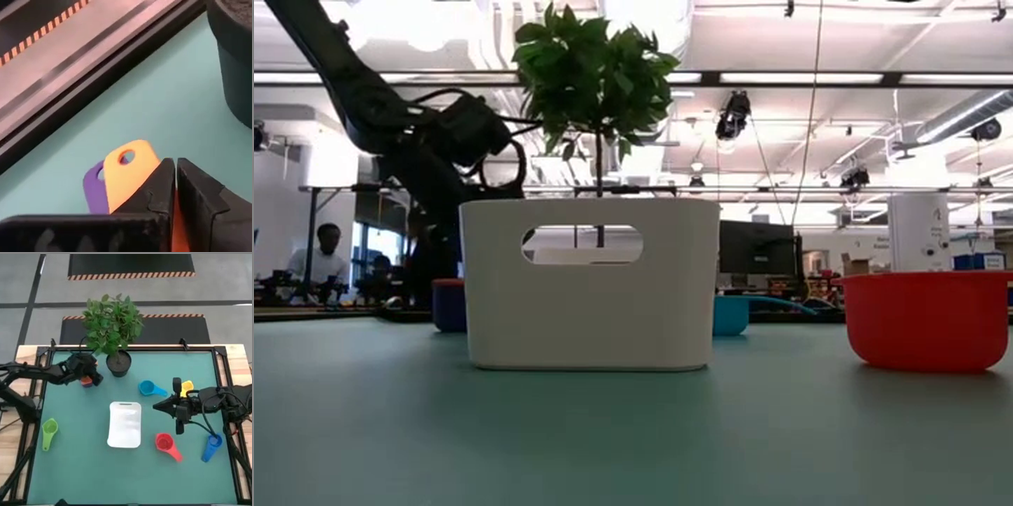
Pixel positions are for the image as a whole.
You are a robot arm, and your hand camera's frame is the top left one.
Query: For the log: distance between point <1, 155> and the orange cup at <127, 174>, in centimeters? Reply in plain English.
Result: approx 12.2 centimeters
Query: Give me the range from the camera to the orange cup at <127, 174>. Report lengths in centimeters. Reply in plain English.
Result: Its depth is about 11.7 centimeters.
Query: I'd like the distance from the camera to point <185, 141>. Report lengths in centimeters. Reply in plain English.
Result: Roughly 16.9 centimeters from the viewpoint.
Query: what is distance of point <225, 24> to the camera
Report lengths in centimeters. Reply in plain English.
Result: That's 10.3 centimeters.
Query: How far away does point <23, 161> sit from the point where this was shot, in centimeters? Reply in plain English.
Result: Close to 20.0 centimeters.
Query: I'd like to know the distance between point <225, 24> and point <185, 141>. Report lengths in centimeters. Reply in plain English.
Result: About 9.0 centimeters apart.
